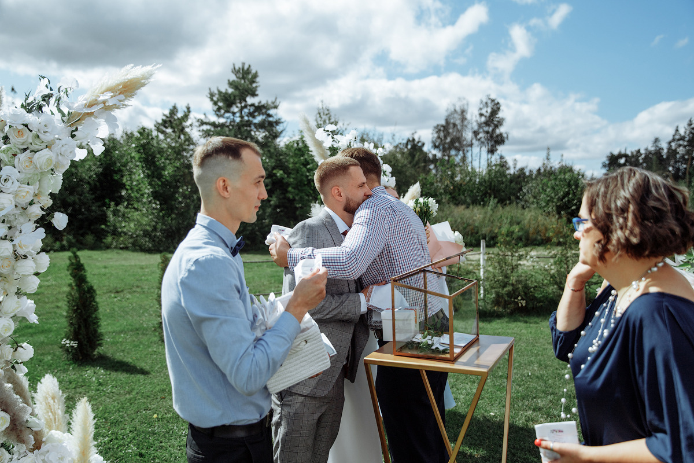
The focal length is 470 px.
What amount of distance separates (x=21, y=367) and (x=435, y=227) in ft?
9.89

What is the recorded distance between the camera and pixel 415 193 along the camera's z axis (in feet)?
15.6

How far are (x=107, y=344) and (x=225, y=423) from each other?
260 inches

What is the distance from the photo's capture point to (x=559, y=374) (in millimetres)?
5988

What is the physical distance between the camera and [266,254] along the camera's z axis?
58.9ft

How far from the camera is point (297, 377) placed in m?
1.96

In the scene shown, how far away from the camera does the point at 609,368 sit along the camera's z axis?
1.70 meters

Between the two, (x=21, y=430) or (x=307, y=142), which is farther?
(x=307, y=142)

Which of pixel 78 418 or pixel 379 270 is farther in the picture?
pixel 379 270

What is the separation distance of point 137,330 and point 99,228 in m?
13.7

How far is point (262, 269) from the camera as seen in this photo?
13859mm

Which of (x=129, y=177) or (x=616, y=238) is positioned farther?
(x=129, y=177)

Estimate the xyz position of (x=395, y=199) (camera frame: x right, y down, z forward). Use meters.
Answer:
(0.31, -0.21, 3.00)

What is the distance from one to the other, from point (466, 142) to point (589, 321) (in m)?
36.6

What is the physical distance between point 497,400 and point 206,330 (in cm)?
441

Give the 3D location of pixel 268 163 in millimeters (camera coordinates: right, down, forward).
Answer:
(-3450, -2970, 20391)

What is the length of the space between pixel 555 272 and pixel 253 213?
8.57 meters

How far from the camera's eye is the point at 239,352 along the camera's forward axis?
159cm

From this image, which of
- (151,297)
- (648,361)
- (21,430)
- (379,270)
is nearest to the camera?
(648,361)

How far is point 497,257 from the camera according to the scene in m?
9.15

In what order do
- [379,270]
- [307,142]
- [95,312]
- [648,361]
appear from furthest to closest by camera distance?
[95,312], [307,142], [379,270], [648,361]

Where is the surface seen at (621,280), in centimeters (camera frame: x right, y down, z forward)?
(107, 19, 182)

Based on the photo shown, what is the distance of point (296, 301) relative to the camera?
188cm
